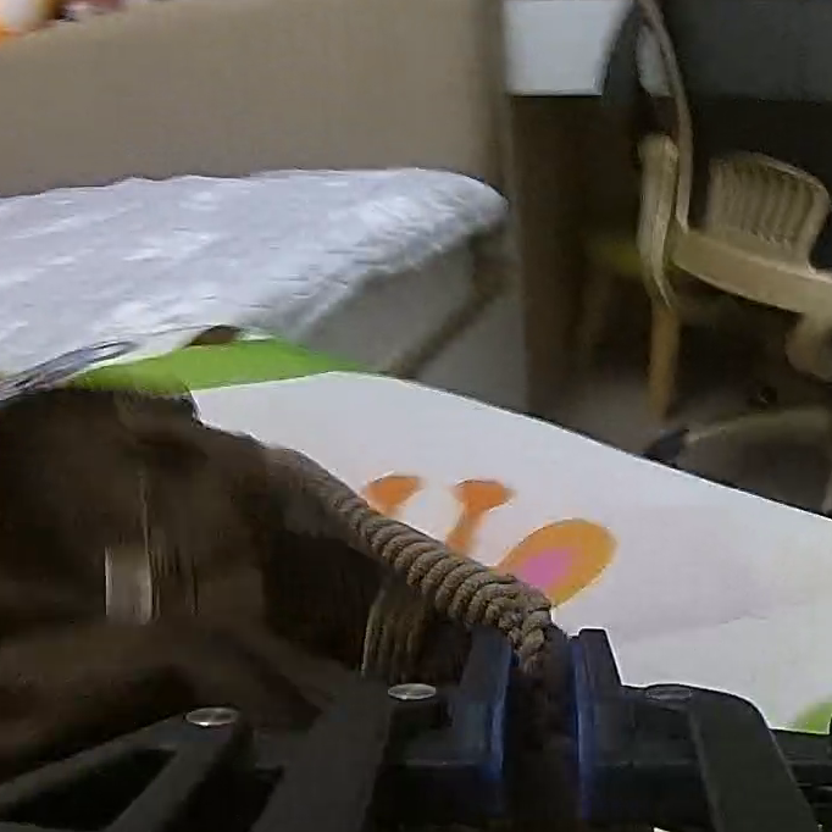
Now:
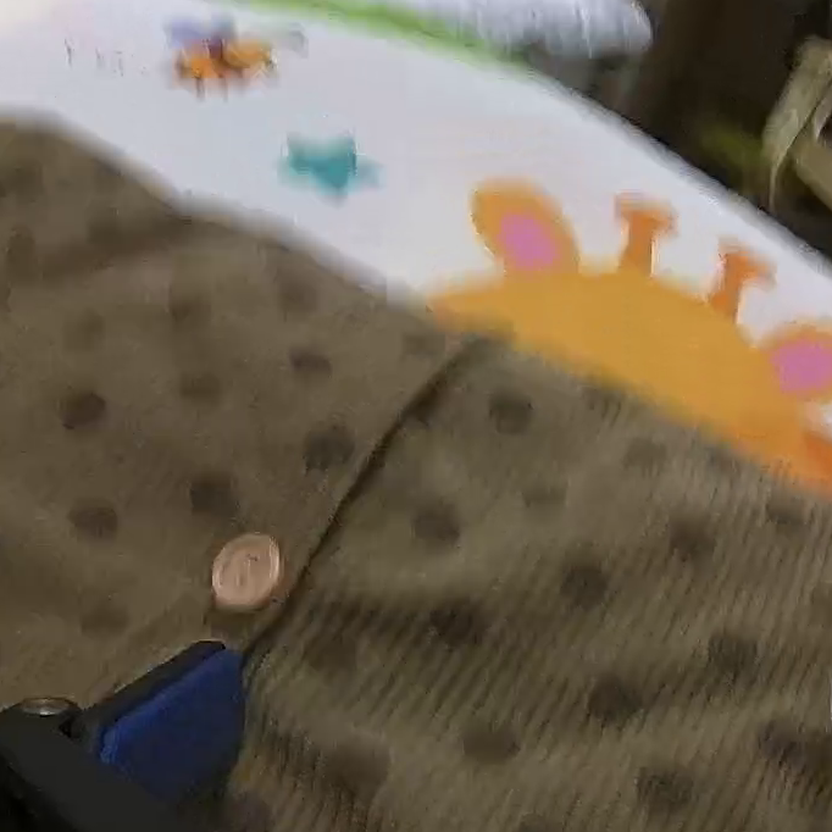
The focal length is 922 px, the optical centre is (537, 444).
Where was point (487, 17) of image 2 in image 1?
[317, 286]
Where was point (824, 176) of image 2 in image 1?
[699, 264]
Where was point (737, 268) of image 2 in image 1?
[478, 504]
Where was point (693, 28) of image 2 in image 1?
[552, 167]
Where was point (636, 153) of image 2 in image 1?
[395, 420]
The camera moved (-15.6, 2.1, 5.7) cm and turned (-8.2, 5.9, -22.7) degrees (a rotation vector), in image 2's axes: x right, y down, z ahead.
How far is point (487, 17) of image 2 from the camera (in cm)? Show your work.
Match in image 1: (317, 286)
Lens distortion: too large to triangulate
Depth ≈ 78.9 cm
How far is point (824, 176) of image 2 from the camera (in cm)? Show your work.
Match in image 1: (699, 264)
Lens distortion: too large to triangulate
Depth ≈ 109.0 cm
